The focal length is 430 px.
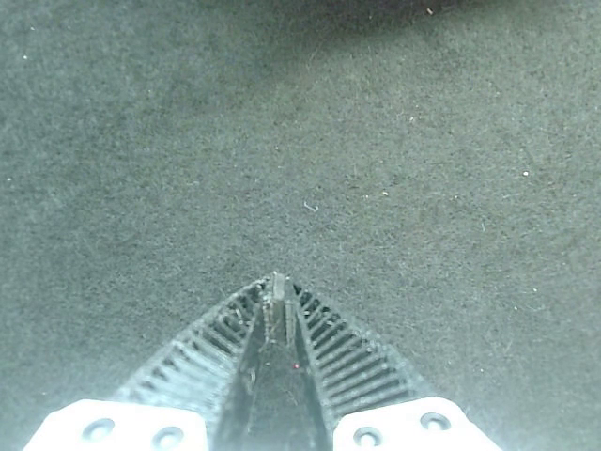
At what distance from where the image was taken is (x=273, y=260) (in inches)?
5.85

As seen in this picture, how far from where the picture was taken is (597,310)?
0.14 metres
